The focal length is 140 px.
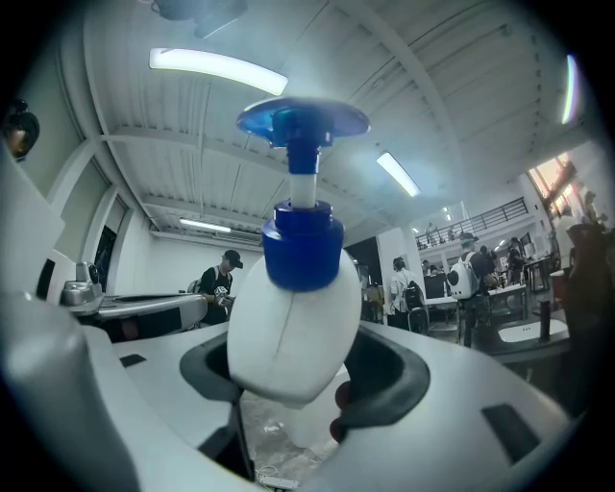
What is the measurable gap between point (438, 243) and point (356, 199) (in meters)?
4.669

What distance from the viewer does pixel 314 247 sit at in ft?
0.166

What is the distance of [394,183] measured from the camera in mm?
2202

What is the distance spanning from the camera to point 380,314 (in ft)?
10.488

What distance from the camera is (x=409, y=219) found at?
9.646ft

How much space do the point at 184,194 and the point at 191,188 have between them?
312 millimetres

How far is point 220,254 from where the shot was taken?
13.056 feet

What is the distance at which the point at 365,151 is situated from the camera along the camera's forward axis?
1.654 metres

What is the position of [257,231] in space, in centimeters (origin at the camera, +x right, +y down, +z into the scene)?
(-134.4, -43.9, 395.3)

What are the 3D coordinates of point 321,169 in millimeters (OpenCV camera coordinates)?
(256, -1165, 2017)

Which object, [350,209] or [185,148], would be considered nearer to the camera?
[185,148]

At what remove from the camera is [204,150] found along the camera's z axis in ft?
4.356

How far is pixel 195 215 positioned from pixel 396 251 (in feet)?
18.867

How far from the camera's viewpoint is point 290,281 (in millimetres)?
54

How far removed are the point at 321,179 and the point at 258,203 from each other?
53.80 inches

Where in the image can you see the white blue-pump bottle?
(288, 327)

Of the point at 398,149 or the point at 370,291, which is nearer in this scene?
the point at 398,149

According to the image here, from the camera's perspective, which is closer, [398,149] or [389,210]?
[398,149]
